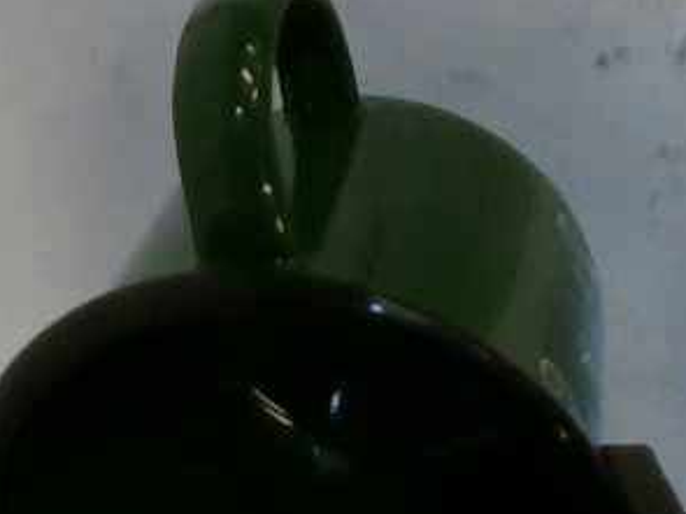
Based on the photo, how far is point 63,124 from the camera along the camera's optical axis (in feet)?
1.093

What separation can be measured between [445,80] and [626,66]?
0.040 meters

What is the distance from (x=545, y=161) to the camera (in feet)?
1.016

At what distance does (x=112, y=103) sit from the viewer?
0.331 meters

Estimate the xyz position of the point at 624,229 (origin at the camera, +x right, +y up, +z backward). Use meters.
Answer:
(0.061, 0.006, -0.304)

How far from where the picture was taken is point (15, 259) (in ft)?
1.088

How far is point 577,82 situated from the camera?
1.016 ft

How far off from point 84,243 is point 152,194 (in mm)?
20

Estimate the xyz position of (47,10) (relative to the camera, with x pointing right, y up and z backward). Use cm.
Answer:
(-7.0, 5.9, -33.7)

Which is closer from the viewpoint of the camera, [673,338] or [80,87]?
[673,338]

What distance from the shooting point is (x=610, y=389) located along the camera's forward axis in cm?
30.1

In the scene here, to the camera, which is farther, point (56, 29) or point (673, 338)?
point (56, 29)

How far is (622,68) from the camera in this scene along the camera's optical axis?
30.8 centimetres

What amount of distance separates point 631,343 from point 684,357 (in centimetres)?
1.1

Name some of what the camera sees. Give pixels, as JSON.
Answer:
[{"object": "green mug", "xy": [354, 333]}]

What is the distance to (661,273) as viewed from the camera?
0.302 meters

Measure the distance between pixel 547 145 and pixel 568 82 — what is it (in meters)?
0.015
